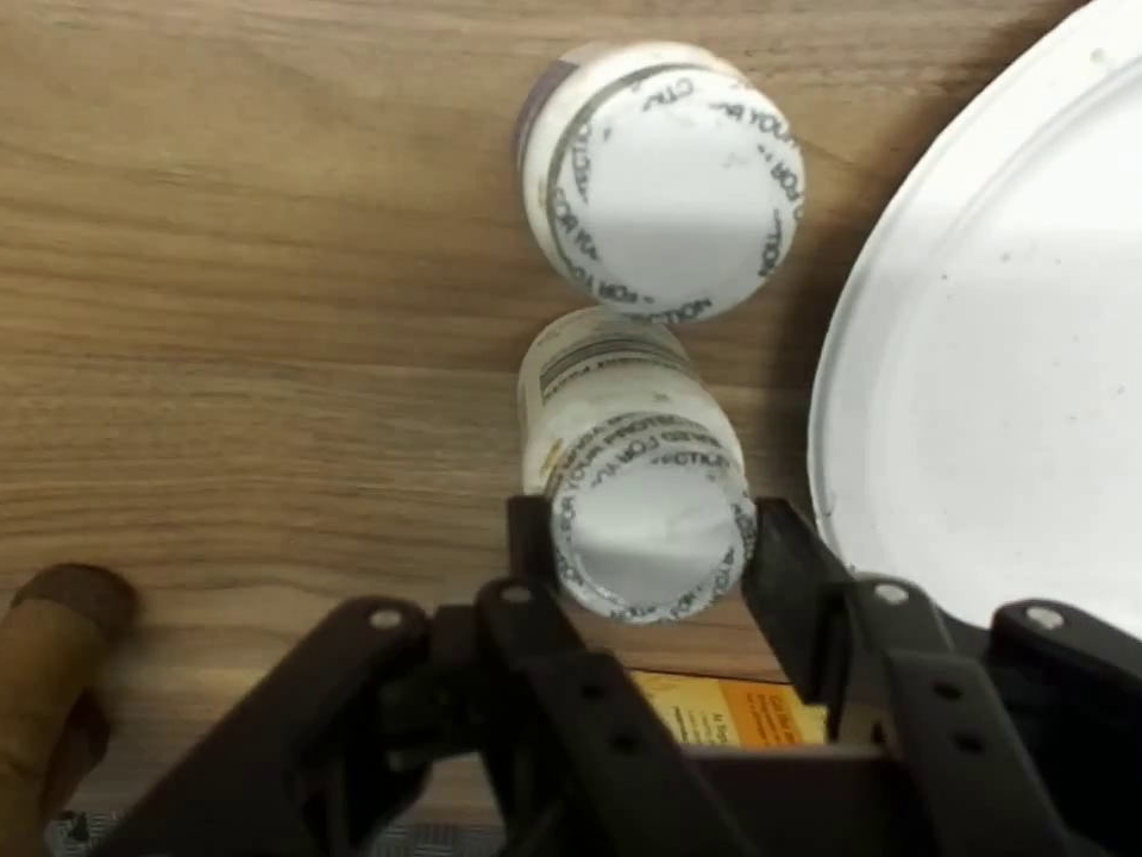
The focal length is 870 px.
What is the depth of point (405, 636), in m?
0.114
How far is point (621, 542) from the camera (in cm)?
15.9
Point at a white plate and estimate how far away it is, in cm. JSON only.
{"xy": [1031, 442], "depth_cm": 24.5}
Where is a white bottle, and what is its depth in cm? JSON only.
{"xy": [629, 442], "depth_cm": 15.9}
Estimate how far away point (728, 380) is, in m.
0.238
